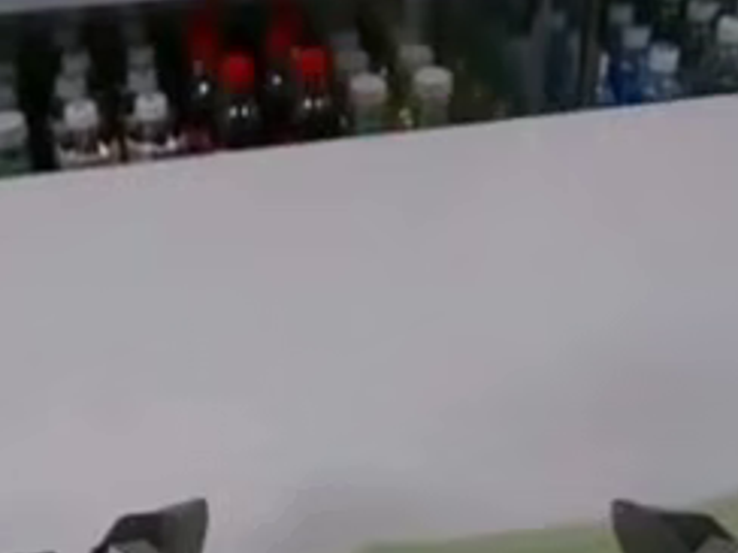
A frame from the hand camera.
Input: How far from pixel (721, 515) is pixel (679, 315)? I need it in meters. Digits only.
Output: 0.091
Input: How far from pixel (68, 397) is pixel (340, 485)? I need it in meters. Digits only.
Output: 0.092
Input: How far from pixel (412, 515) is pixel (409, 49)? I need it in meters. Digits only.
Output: 0.861
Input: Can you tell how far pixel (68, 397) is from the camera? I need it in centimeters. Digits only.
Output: 30.8
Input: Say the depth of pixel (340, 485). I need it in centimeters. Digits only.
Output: 28.1
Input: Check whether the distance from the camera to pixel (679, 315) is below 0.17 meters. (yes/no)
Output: No.
